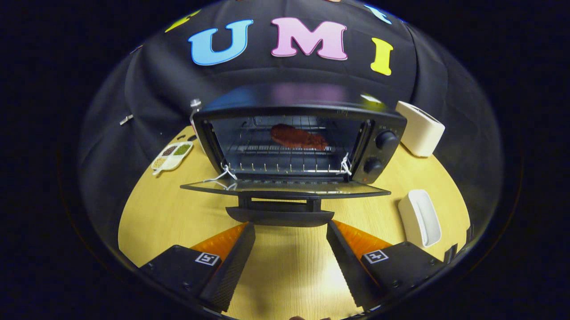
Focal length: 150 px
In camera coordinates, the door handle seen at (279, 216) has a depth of 0.137 m.
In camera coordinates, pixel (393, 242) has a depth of 0.177 m.
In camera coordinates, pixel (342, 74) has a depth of 0.535 m.
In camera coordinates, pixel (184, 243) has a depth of 0.184 m.
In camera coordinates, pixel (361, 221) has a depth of 0.228 m.
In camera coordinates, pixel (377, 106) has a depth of 0.182 m.
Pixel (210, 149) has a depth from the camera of 0.221 m.
